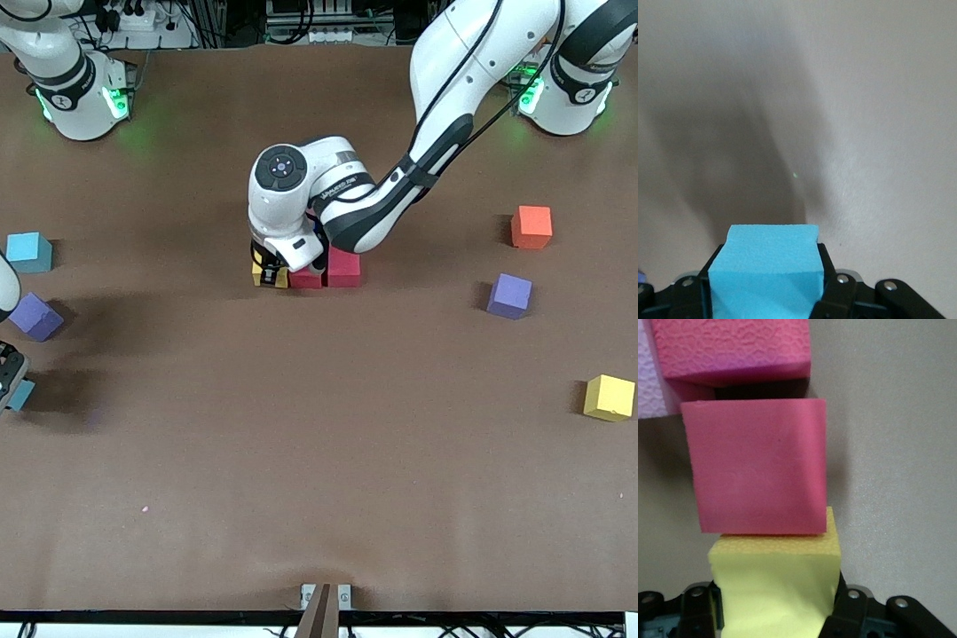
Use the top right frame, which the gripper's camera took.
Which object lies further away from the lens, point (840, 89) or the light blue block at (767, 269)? Point (840, 89).
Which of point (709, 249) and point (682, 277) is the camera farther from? Point (709, 249).
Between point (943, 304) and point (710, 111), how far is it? Approximately 23.5 centimetres.
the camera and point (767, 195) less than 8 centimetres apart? No.
